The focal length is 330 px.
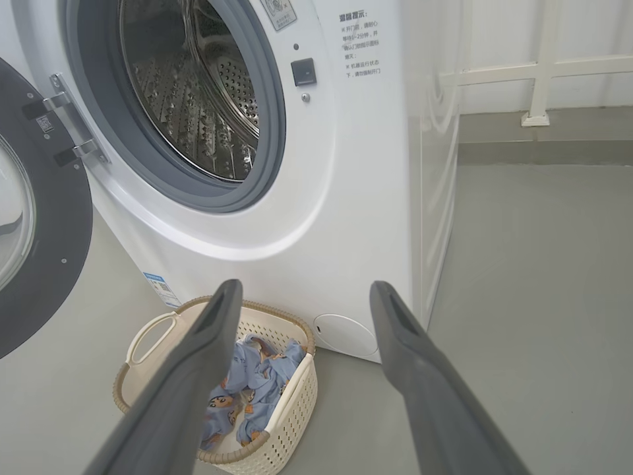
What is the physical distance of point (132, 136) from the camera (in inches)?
18.91

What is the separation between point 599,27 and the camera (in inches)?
31.74

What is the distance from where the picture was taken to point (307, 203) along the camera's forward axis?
0.388 meters

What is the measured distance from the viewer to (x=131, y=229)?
588 millimetres

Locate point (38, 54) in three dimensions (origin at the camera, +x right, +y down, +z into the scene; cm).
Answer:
(-38.9, -25.8, 41.2)

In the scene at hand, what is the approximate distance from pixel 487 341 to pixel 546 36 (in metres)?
0.789

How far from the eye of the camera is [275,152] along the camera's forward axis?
1.188 feet

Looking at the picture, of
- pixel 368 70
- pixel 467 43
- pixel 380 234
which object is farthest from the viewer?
pixel 467 43

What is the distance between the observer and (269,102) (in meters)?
0.326

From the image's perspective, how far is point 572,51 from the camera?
854 millimetres

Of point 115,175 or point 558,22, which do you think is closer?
point 115,175

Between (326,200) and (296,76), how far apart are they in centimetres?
12.8

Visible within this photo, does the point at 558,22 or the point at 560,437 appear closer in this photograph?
the point at 560,437

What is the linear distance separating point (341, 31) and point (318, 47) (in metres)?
0.033

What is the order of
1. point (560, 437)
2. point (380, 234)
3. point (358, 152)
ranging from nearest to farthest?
1. point (358, 152)
2. point (380, 234)
3. point (560, 437)

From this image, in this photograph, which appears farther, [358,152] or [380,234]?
[380,234]

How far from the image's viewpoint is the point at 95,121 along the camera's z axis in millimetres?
452

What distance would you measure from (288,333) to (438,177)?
12.54 inches

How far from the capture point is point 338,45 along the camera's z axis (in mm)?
254

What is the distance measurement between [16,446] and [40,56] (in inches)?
27.15

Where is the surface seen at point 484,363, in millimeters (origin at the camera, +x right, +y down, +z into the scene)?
(261, 195, 514)

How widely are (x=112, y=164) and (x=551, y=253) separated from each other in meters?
0.830

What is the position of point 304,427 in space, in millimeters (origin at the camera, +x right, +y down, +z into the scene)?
(-17, 268, 452)
